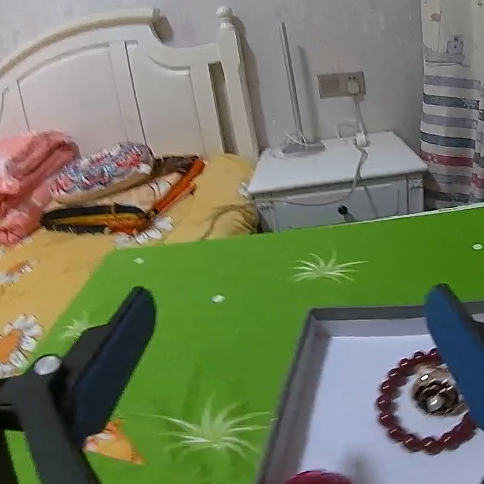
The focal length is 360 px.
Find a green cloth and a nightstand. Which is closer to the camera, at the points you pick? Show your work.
Green cloth: at (197, 407), depth ≈ 21.9 cm
Nightstand: at (319, 179), depth ≈ 101.3 cm
Depths: 21.9 < 101.3
Closer: green cloth
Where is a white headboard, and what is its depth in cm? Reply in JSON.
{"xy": [100, 80], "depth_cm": 125.9}
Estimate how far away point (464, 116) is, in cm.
95.0
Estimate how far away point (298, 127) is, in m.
1.34
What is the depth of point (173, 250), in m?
0.44
